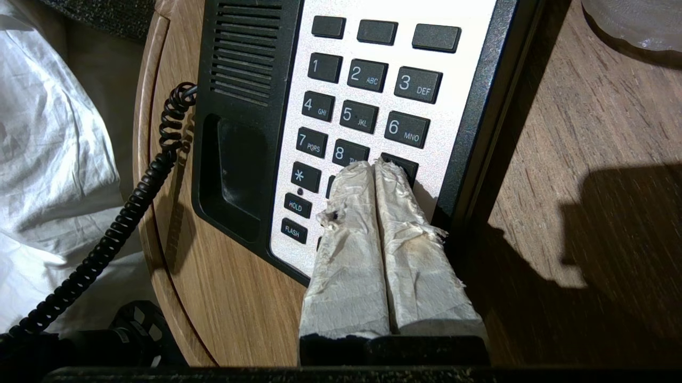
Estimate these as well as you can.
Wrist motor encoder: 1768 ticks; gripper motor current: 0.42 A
Who is nearer to the camera, the keypad located at <367, 101> or the point at <78, 311>? The keypad located at <367, 101>
Depth to the point at <395, 198>, please. 4.0 inches
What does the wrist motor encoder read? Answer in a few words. 1768 ticks
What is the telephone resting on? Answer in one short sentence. The telephone is on a wooden table.
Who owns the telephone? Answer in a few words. The photo can't show that.
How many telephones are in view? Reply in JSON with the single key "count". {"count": 1}
Next: the point at <342, 238> or the point at <426, 116>, which is closer to the camera? The point at <342, 238>
